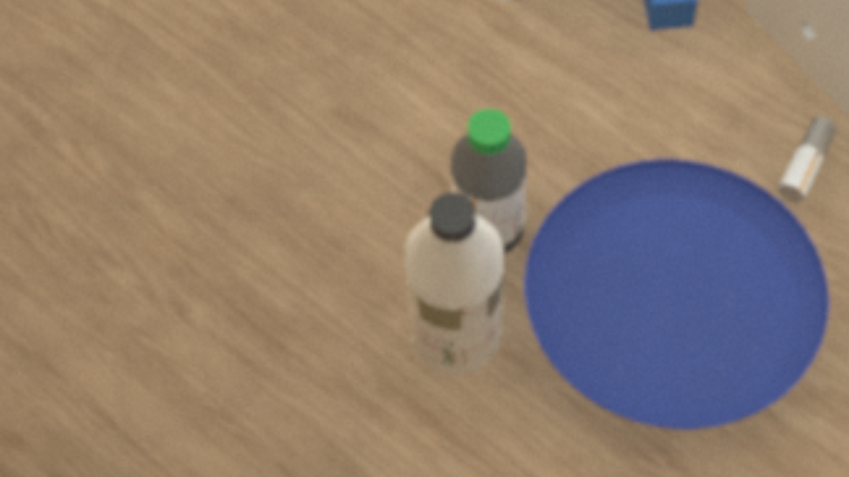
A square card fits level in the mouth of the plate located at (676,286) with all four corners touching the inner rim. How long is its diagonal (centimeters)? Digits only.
22
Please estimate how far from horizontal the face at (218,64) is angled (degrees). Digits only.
0
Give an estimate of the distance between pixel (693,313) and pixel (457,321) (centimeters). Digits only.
19
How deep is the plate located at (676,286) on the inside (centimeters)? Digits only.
2
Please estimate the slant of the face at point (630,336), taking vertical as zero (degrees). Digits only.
90
